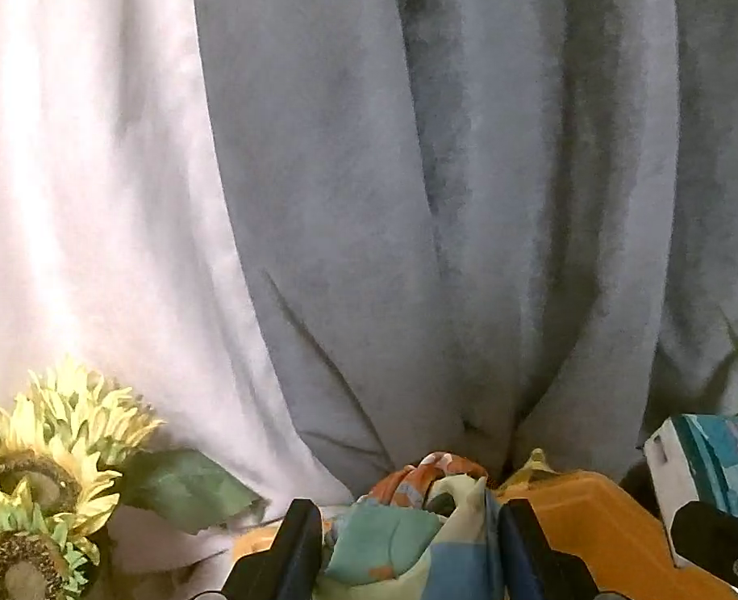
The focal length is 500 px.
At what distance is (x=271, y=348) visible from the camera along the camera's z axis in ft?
1.364

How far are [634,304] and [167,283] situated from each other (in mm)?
323

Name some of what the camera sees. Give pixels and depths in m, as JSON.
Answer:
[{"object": "bunched scarf", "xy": [414, 564], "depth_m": 0.087}]

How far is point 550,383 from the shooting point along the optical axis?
14.84 inches

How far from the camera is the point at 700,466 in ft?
0.420

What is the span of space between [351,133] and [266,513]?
0.999 ft

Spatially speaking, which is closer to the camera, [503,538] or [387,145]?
[503,538]

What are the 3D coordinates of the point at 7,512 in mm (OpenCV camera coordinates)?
(-170, 86, 168)

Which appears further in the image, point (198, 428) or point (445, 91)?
point (198, 428)

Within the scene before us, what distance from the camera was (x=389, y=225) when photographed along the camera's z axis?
1.024ft

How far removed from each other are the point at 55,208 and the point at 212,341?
0.499 ft

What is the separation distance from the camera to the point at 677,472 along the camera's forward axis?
0.134 m

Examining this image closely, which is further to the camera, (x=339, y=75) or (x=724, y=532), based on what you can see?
(x=339, y=75)

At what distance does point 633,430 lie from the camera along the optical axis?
0.377m

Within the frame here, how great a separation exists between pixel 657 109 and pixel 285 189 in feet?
0.851

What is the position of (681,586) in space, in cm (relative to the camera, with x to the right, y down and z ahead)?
(20.1, 17.7, 23.1)

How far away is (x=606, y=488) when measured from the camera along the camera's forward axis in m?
0.333

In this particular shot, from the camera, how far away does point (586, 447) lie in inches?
14.56
